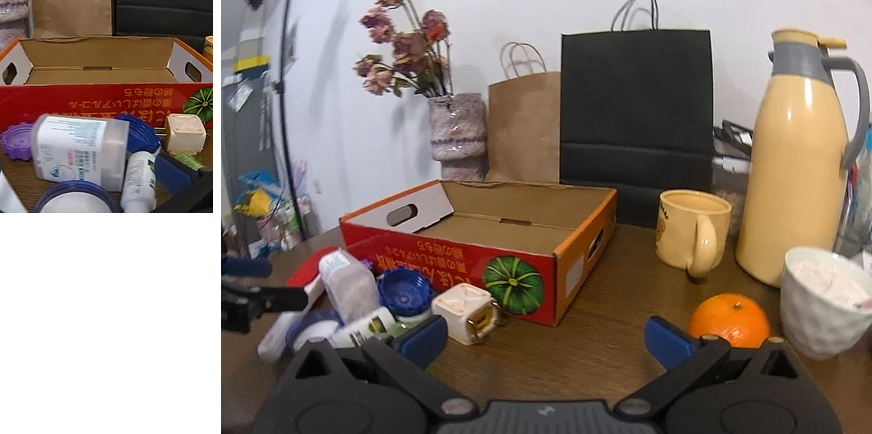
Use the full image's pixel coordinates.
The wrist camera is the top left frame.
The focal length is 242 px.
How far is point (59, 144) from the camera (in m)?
0.197
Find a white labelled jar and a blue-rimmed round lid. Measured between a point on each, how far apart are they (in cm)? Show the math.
White labelled jar: pixel (80, 150), depth ≈ 19.4 cm
Blue-rimmed round lid: pixel (75, 203), depth ≈ 20.1 cm
Gap in the image plane ≈ 5.2 cm
Depth gap = 20.1 − 19.4 = 0.7 cm
Total distance = √(gap in the image plane² + depth gap²) = √(5.2² + 0.7²) = 5.2 cm
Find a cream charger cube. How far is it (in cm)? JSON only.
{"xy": [185, 135], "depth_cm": 24.5}
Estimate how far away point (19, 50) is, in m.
0.452
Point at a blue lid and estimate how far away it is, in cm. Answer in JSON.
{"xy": [140, 137], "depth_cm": 23.9}
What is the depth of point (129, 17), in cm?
52.1
